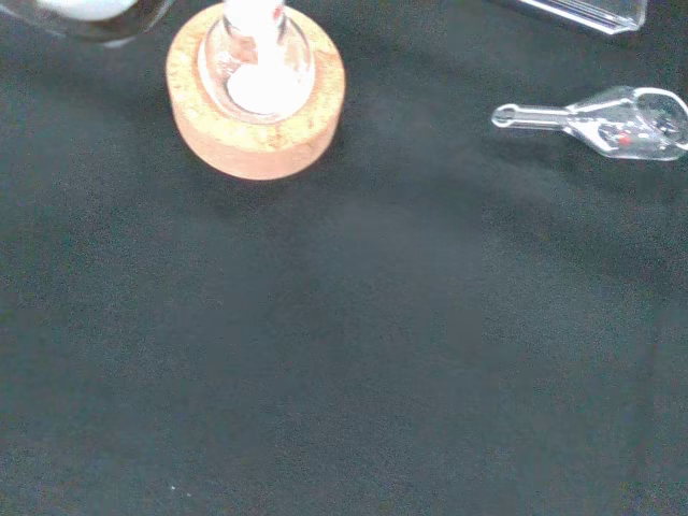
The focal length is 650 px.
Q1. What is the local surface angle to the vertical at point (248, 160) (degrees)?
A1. About 2 deg

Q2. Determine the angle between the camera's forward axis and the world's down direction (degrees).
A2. About 21 deg

